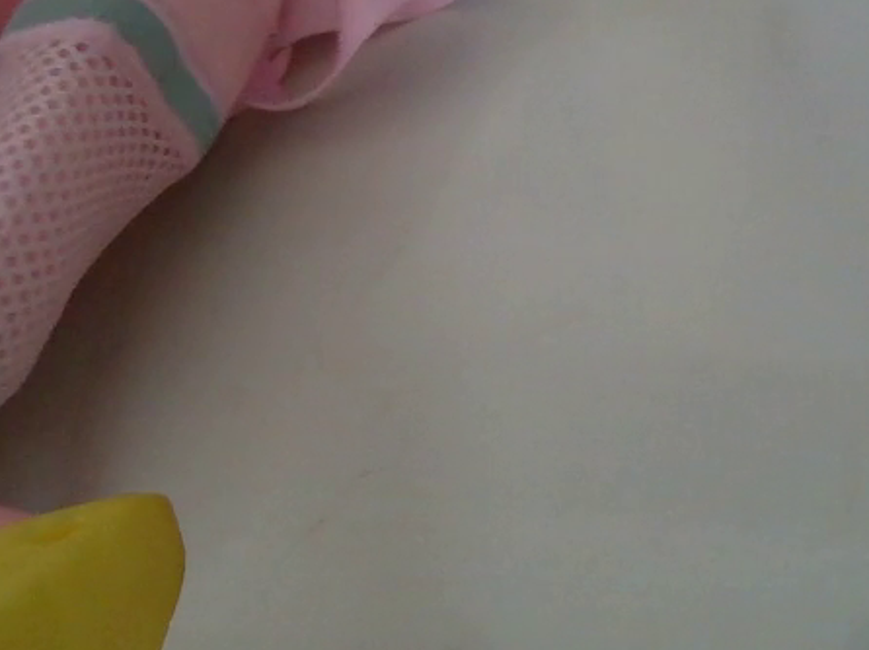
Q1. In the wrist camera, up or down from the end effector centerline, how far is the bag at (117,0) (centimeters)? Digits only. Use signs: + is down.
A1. -5.1

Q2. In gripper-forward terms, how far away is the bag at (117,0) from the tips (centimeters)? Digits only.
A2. 9.4

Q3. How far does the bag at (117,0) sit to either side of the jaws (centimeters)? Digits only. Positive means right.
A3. -9.1

